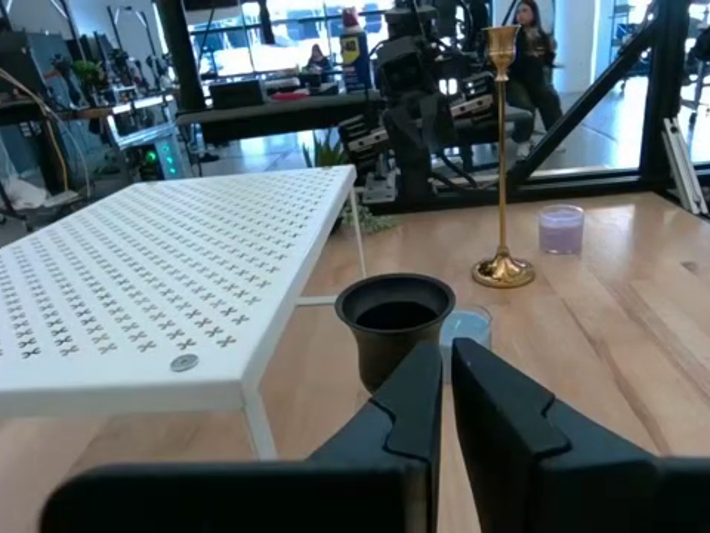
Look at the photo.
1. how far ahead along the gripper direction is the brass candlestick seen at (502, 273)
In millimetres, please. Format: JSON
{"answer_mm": 371}
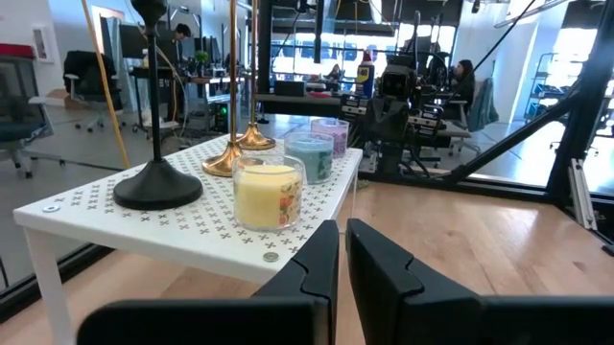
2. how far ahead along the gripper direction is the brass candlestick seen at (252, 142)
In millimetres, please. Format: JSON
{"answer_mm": 317}
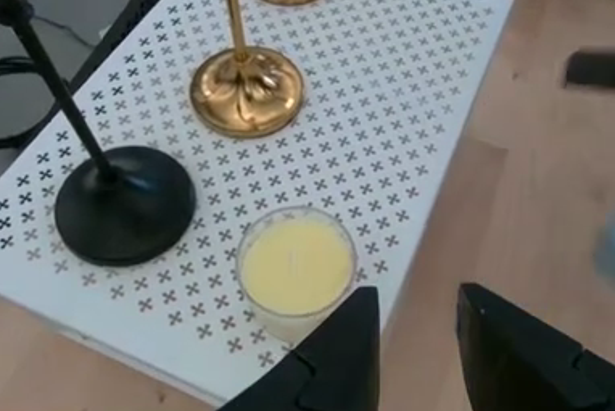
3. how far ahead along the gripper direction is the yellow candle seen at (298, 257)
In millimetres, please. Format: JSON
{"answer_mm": 107}
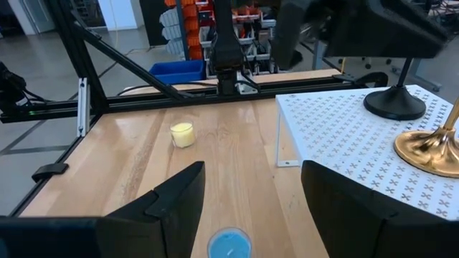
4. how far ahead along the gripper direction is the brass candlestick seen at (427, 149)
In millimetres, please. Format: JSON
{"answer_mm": 99}
